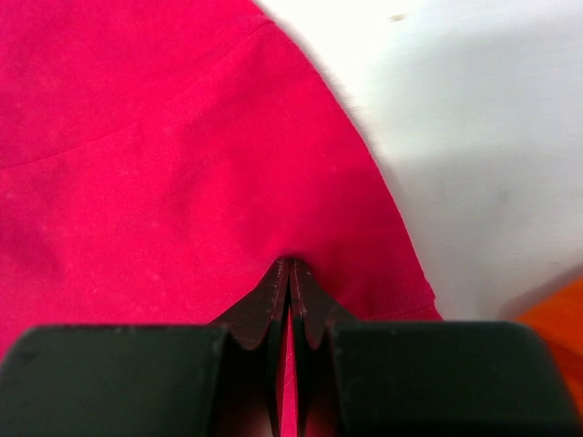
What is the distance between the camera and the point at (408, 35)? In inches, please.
4.8
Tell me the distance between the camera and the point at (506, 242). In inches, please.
5.2
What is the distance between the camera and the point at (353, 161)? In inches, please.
5.3
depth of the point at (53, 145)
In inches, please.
6.3
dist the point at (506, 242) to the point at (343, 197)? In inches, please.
2.4
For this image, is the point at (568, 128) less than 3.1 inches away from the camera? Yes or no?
No
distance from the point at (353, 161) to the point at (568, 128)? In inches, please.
2.9
